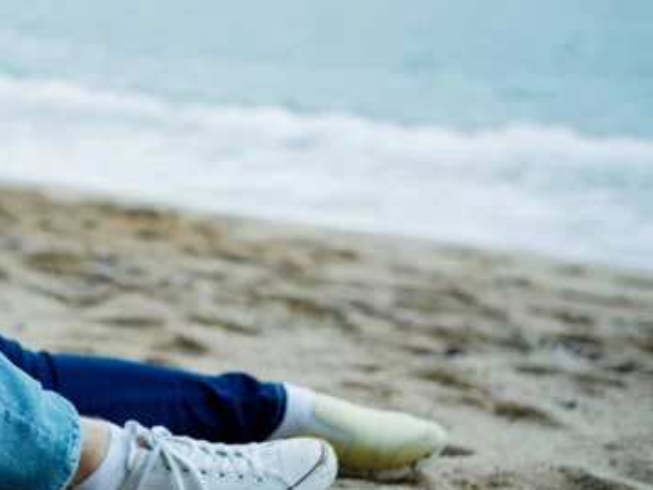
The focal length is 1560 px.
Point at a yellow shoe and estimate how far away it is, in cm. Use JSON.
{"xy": [376, 437], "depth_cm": 166.9}
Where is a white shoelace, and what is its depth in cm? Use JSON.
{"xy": [186, 467], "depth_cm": 145.3}
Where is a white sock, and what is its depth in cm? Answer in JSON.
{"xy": [101, 474], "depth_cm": 143.1}
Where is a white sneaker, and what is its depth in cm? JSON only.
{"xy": [215, 483], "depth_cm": 145.4}
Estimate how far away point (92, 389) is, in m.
1.59
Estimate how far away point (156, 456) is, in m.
1.45
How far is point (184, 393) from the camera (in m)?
1.62
